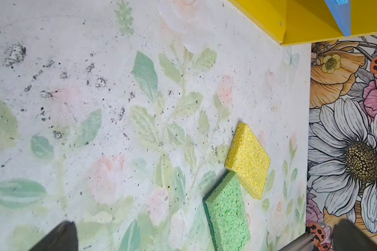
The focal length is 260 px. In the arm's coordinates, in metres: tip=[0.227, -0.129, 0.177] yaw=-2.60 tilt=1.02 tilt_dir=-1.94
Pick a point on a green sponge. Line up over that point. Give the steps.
Green sponge: pixel (226, 221)
Going straight down, the gripper lands at: (25, 174)
Error right in the image ≈ 0.250 m
Error up in the image ≈ -0.104 m
Image right, in the arm's axes = (cos(yaw), sin(yaw)) = (cos(-2.60), sin(-2.60)) = (-0.857, -0.516)
Image up, in the arm's axes = (-sin(yaw), cos(yaw)) = (0.516, -0.857)
Move = error right × image right + error up × image up = 0.250 × (-0.857, -0.516) + (-0.104) × (0.516, -0.857) = (-0.268, -0.040) m
Target = tip + move = (0.227, -0.129) + (-0.268, -0.040) = (-0.041, -0.169) m
Distance to move = √((-0.268)² + (-0.040)²) = 0.271 m
Lined up already (within 0.02 m)? 0.271 ≥ 0.02, so no
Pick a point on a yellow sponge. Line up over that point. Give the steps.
Yellow sponge: pixel (248, 160)
Going straight down, the gripper lands at: (25, 174)
Error right in the image ≈ 0.318 m
Error up in the image ≈ -0.032 m, ignoring height (the point only appears above the landing spot because of the viewpoint)
Image right, in the arm's axes = (cos(yaw), sin(yaw)) = (cos(-2.60), sin(-2.60)) = (-0.857, -0.516)
Image up, in the arm's axes = (-sin(yaw), cos(yaw)) = (0.516, -0.857)
Move = error right × image right + error up × image up = 0.318 × (-0.857, -0.516) + (-0.032) × (0.516, -0.857) = (-0.289, -0.137) m
Target = tip + move = (0.227, -0.129) + (-0.289, -0.137) = (-0.062, -0.266) m
Distance to move = √((-0.289)² + (-0.137)²) = 0.320 m
Lined up already (within 0.02 m)? 0.320 ≥ 0.02, so no
